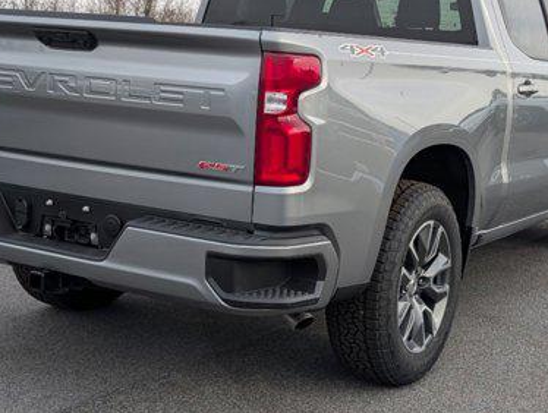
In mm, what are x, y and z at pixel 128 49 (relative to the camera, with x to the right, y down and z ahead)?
(-529, -571, 3342)

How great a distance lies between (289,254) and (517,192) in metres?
2.09

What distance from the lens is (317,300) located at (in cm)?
329

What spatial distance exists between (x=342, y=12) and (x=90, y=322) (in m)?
2.07

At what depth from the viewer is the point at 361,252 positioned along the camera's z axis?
3.49 m

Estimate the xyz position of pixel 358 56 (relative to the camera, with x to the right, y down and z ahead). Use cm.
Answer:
(31, -55, 338)

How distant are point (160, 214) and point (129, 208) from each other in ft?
0.44

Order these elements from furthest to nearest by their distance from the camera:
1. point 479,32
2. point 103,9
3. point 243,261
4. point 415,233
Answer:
1. point 103,9
2. point 479,32
3. point 415,233
4. point 243,261

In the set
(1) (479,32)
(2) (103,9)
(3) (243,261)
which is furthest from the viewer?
(2) (103,9)

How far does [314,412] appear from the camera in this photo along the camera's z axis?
3689 mm

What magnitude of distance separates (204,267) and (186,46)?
771mm

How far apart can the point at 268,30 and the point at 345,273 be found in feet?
3.09

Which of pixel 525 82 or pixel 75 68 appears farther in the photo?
pixel 525 82

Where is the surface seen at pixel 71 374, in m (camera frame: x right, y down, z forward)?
(-0.87, 0.72, 4.01)

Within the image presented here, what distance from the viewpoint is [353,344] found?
12.4ft

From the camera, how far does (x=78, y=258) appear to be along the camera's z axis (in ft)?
11.4

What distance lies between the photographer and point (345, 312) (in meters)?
3.74

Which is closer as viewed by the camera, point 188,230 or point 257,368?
point 188,230

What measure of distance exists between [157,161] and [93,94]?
1.22ft

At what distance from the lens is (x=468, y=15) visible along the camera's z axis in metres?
4.61

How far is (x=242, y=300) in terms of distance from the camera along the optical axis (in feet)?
10.5

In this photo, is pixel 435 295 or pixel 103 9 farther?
pixel 103 9

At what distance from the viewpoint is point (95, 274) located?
3.44 metres
